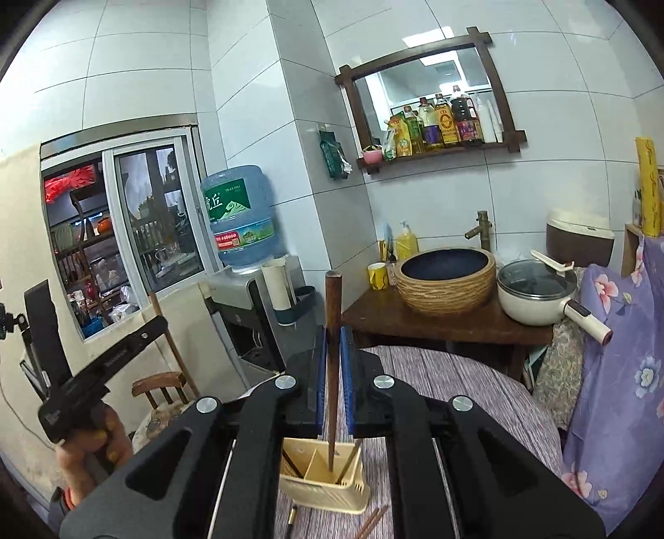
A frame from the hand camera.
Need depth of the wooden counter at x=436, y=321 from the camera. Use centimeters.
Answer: 77.8 cm.
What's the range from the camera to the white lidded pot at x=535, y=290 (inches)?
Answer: 21.2 in.
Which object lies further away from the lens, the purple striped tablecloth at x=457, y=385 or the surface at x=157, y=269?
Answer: The surface at x=157, y=269.
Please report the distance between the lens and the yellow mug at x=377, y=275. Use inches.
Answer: 44.7 in.
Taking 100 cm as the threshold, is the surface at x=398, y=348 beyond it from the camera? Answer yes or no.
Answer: No.
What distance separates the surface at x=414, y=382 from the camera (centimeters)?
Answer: 55.3 cm.
